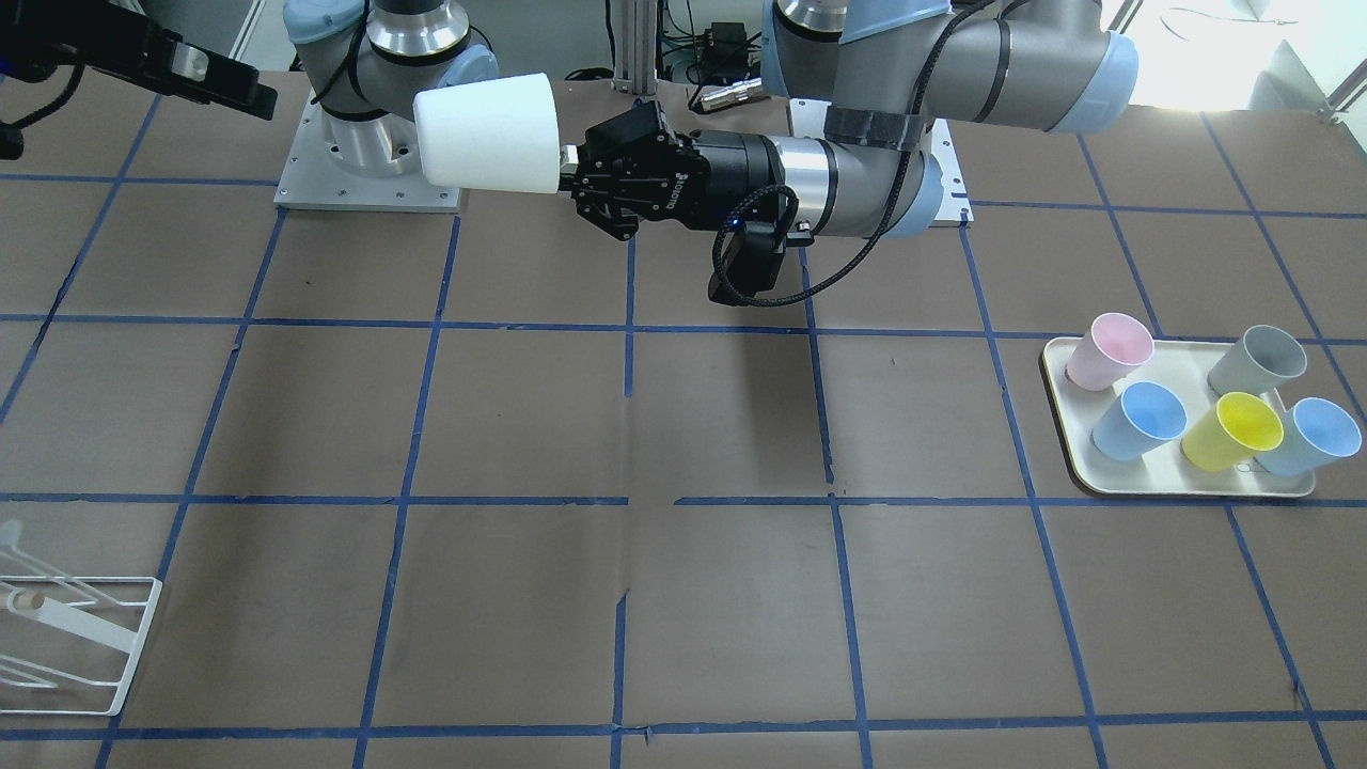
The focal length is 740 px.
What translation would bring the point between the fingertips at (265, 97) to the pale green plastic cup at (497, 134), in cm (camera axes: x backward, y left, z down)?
1.0, -15.1, 2.7
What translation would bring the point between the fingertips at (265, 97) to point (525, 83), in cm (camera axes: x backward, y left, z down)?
0.3, -16.8, -0.8
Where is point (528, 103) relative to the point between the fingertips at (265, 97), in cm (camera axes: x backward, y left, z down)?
0.5, -17.0, 0.6
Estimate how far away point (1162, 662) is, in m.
0.790
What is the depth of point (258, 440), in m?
0.869
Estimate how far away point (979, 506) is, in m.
0.866
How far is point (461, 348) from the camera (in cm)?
94.3
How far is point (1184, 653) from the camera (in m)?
0.797
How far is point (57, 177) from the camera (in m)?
1.046
